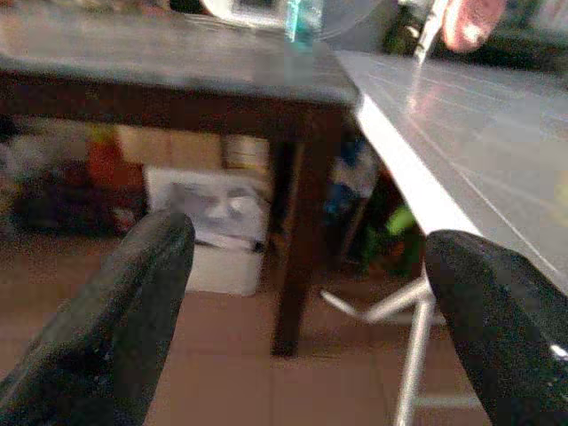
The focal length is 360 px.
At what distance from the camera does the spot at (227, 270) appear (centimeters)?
Approximately 100.5 cm
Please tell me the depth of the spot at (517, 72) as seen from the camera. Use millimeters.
Approximately 797 mm
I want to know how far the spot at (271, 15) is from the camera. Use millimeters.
Approximately 808 mm
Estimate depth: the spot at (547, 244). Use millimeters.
Approximately 237 mm
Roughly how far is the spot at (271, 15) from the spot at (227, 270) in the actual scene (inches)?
Approximately 25.7 in
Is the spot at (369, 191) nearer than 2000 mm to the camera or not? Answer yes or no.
Yes
